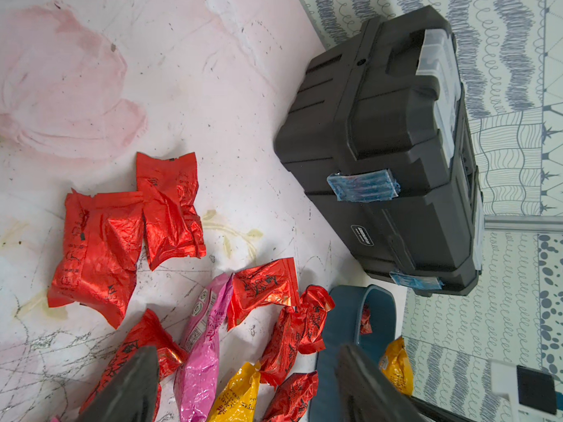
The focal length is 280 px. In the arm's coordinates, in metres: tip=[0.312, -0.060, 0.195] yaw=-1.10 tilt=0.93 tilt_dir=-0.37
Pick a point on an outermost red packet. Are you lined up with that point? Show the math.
Outermost red packet: pixel (104, 220)
Going straight down, the gripper lands at: (106, 296)
Offset right in the picture ≈ -0.004 m
Offset up in the picture ≈ 0.050 m
Picture right, in the arm's axes = (cos(yaw), sin(yaw)) = (cos(-1.10), sin(-1.10)) = (0.454, -0.891)
Picture up, in the arm's axes = (-sin(yaw), cos(yaw)) = (0.891, 0.454)
Move = offset right × picture right + offset up × picture up = -0.004 × (0.454, -0.891) + 0.050 × (0.891, 0.454) = (0.043, 0.026) m
Goal = tip + move = (0.312, -0.060) + (0.043, 0.026) = (0.355, -0.034) m
Distance to move = √(0.043² + 0.026²) = 0.050 m
Lined up (within 0.02 m)? 0.050 ≥ 0.02, so no
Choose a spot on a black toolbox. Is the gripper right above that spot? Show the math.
Black toolbox: pixel (364, 123)
Going straight down, the gripper lands at: (106, 296)
Offset right in the picture ≈ 0.206 m
Offset up in the picture ≈ 0.144 m
Picture right, in the arm's axes = (cos(yaw), sin(yaw)) = (cos(-1.10), sin(-1.10)) = (0.454, -0.891)
Picture up, in the arm's axes = (-sin(yaw), cos(yaw)) = (0.891, 0.454)
Move = offset right × picture right + offset up × picture up = 0.206 × (0.454, -0.891) + 0.144 × (0.891, 0.454) = (0.222, -0.118) m
Goal = tip + move = (0.312, -0.060) + (0.222, -0.118) = (0.534, -0.178) m
Distance to move = √(0.222² + (-0.118)²) = 0.251 m
Lined up (within 0.02 m)? 0.251 ≥ 0.02, so no
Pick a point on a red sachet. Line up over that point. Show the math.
Red sachet: pixel (287, 408)
Going straight down, the gripper lands at: (106, 296)
Offset right in the picture ≈ 0.221 m
Offset up in the picture ≈ -0.163 m
Picture right, in the arm's axes = (cos(yaw), sin(yaw)) = (cos(-1.10), sin(-1.10)) = (0.454, -0.891)
Picture up, in the arm's axes = (-sin(yaw), cos(yaw)) = (0.891, 0.454)
Move = offset right × picture right + offset up × picture up = 0.221 × (0.454, -0.891) + (-0.163) × (0.891, 0.454) = (-0.045, -0.271) m
Goal = tip + move = (0.312, -0.060) + (-0.045, -0.271) = (0.267, -0.331) m
Distance to move = √((-0.045)² + (-0.271)²) = 0.275 m
Lined up already (within 0.02 m)? 0.275 ≥ 0.02, so no
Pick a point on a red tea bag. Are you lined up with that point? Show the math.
Red tea bag: pixel (167, 179)
Going straight down, the gripper lands at: (106, 296)
Offset right in the picture ≈ 0.049 m
Offset up in the picture ≈ 0.086 m
Picture right, in the arm's axes = (cos(yaw), sin(yaw)) = (cos(-1.10), sin(-1.10)) = (0.454, -0.891)
Picture up, in the arm's axes = (-sin(yaw), cos(yaw)) = (0.891, 0.454)
Move = offset right × picture right + offset up × picture up = 0.049 × (0.454, -0.891) + 0.086 × (0.891, 0.454) = (0.099, -0.005) m
Goal = tip + move = (0.312, -0.060) + (0.099, -0.005) = (0.411, -0.065) m
Distance to move = √(0.099² + (-0.005)²) = 0.099 m
Lined up (within 0.02 m)? 0.099 ≥ 0.02, so no
